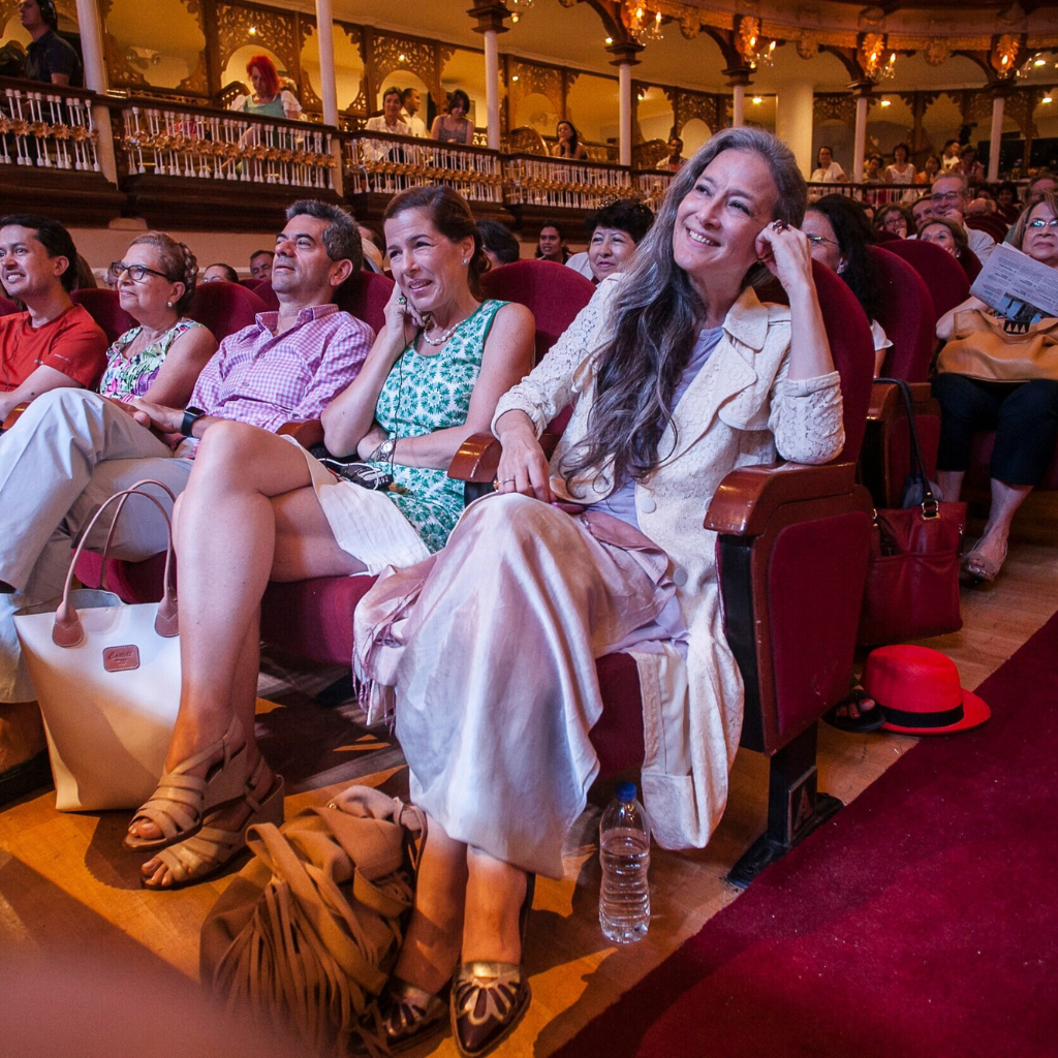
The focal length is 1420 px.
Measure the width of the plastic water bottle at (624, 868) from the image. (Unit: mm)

70 mm

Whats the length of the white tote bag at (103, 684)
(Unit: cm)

53.6 cm

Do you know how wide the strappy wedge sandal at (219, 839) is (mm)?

79 mm

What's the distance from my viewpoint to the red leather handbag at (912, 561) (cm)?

260.7 cm

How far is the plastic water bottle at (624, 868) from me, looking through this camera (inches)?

87.7 in

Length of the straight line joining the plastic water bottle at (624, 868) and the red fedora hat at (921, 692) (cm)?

81.0 cm

